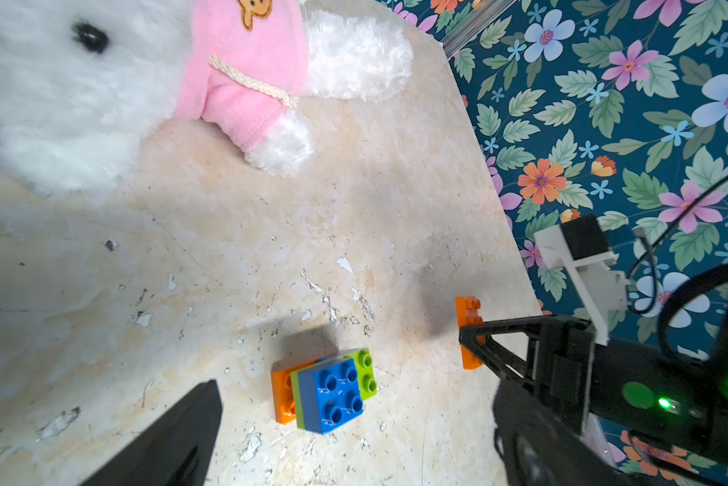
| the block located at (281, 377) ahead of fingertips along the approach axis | 8 cm. |
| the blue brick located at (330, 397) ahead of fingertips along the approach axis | 5 cm. |
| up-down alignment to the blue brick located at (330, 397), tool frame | 8 cm down. |
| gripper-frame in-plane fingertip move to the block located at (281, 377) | 6 cm to the left, 9 cm down. |
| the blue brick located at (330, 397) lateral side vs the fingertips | Left. |
